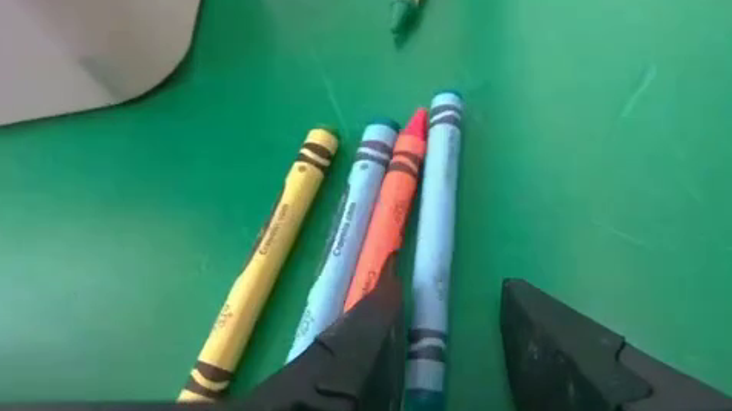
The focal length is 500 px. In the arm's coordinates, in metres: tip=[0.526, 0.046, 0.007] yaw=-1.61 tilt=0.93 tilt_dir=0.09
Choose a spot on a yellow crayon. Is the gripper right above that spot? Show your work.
Yellow crayon: pixel (270, 246)
Going straight down, the gripper lands at: (455, 299)
Gap right in the image ≈ -0.044 m
Gap up in the image ≈ 0.015 m
Image right, in the arm's axes = (cos(yaw), sin(yaw)) = (cos(-1.61), sin(-1.61)) = (-0.039, -0.999)
Image up, in the arm's axes = (-sin(yaw), cos(yaw)) = (0.999, -0.039)
Move = gap right · image right + gap up · image up = -0.044 · (-0.039, -0.999) + 0.015 · (0.999, -0.039) = (0.017, 0.043) m
New position = tip + move = (0.526, 0.046) + (0.017, 0.043) = (0.543, 0.089) m
Distance to move = √(0.017² + 0.043²) = 0.046 m
Lined up (within 0.02 m)? 0.046 ≥ 0.02, so no
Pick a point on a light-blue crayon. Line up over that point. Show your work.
Light-blue crayon: pixel (435, 241)
Going straight down, the gripper lands at: (455, 299)
Gap right in the image ≈ -0.004 m
Gap up in the image ≈ 0.013 m
Image right, in the arm's axes = (cos(yaw), sin(yaw)) = (cos(-1.61), sin(-1.61)) = (-0.039, -0.999)
Image up, in the arm's axes = (-sin(yaw), cos(yaw)) = (0.999, -0.039)
Move = gap right · image right + gap up · image up = -0.004 · (-0.039, -0.999) + 0.013 · (0.999, -0.039) = (0.013, 0.003) m
New position = tip + move = (0.526, 0.046) + (0.013, 0.003) = (0.539, 0.049) m
Distance to move = √(0.013² + 0.003²) = 0.013 m
Lined up before moving (within 0.02 m)? 0.013 < 0.02, so yes
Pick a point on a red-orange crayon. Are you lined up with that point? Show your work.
Red-orange crayon: pixel (387, 217)
Going straight down, the gripper lands at: (455, 299)
Gap right in the image ≈ -0.015 m
Gap up in the image ≈ 0.020 m
Image right, in the arm's axes = (cos(yaw), sin(yaw)) = (cos(-1.61), sin(-1.61)) = (-0.039, -0.999)
Image up, in the arm's axes = (-sin(yaw), cos(yaw)) = (0.999, -0.039)
Move = gap right · image right + gap up · image up = -0.015 · (-0.039, -0.999) + 0.020 · (0.999, -0.039) = (0.021, 0.014) m
New position = tip + move = (0.526, 0.046) + (0.021, 0.014) = (0.547, 0.060) m
Distance to move = √(0.021² + 0.014²) = 0.025 m
Lined up (within 0.02 m)? 0.025 ≥ 0.02, so no
